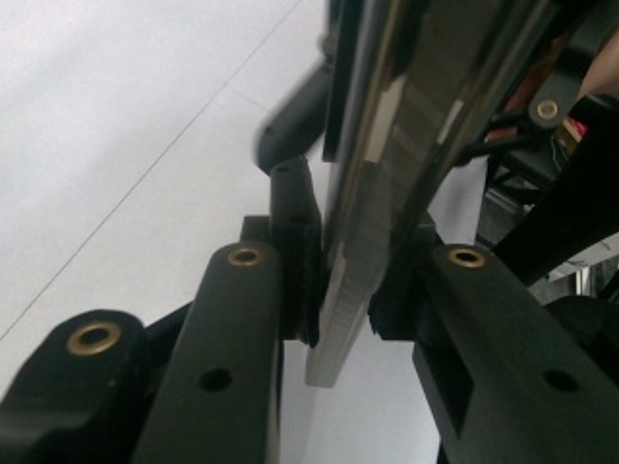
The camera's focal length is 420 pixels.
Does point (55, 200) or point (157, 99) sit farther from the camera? The farther one is point (157, 99).
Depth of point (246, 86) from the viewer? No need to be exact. Estimated at 28 cm.
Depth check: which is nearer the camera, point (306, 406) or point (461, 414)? Point (461, 414) is the nearer one.
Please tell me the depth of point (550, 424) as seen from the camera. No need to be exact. Looks like 5 cm.
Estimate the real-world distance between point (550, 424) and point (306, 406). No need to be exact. About 16 cm, straight-line.
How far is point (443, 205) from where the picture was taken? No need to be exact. 30 cm, roughly.
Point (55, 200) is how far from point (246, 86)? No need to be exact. approx 14 cm
